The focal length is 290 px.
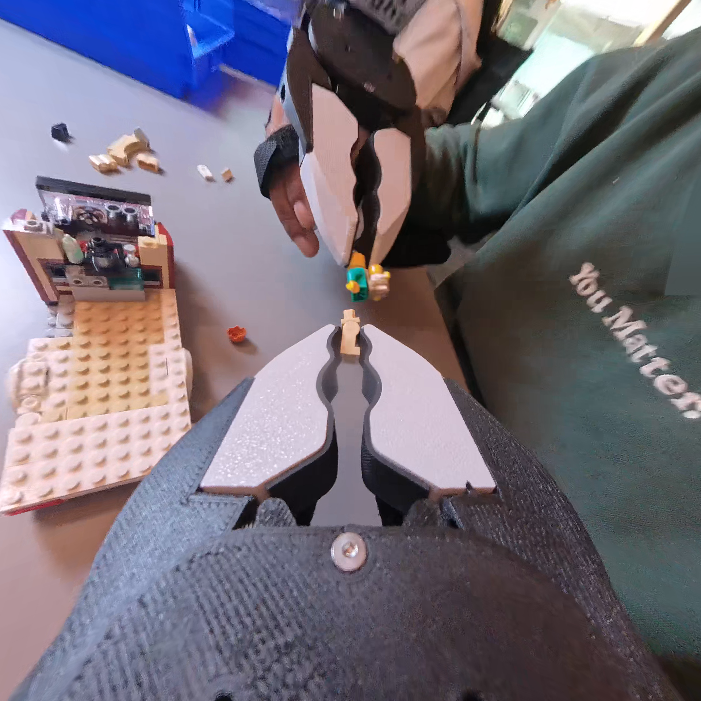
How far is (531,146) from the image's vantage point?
31.0 cm

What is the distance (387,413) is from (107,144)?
370 mm

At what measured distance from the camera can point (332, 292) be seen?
28.3 cm

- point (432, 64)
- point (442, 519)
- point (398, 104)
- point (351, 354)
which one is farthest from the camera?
point (432, 64)

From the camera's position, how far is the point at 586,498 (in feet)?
0.635

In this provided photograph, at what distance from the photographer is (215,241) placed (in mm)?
260

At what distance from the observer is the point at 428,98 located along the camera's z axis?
81.5cm

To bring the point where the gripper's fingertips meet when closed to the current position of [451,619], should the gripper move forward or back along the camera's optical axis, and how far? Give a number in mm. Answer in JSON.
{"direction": "back", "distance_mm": 101}

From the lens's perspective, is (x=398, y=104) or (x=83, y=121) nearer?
(x=398, y=104)

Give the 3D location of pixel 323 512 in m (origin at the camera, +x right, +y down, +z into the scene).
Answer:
(-0.016, 0.095, 0.171)

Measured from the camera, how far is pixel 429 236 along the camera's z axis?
39.8cm

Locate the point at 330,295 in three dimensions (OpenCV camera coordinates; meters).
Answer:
(-0.019, -0.052, 0.280)

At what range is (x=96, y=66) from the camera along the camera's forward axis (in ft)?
1.121

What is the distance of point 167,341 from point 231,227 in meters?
0.156

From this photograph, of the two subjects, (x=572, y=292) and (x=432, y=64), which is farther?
(x=432, y=64)

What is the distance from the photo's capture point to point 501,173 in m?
0.338

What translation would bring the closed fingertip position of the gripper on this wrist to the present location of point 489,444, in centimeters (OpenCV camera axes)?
(3.5, 3.3, -7.1)

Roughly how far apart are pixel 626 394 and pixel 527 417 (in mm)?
63

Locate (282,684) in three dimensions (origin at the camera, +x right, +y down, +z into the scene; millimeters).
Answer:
(-9, 42, 37)

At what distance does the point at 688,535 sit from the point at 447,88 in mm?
1105

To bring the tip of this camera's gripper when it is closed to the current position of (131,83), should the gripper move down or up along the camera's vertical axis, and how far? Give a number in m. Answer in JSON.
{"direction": "up", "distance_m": 0.311}

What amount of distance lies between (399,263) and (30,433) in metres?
0.331

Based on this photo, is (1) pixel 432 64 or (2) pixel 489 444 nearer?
(2) pixel 489 444

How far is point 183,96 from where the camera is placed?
0.380m

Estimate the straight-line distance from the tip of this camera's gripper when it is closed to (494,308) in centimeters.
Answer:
19.7

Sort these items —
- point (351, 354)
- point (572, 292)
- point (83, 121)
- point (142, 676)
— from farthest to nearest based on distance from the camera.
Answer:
point (83, 121)
point (572, 292)
point (351, 354)
point (142, 676)

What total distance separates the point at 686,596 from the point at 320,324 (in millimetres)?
274
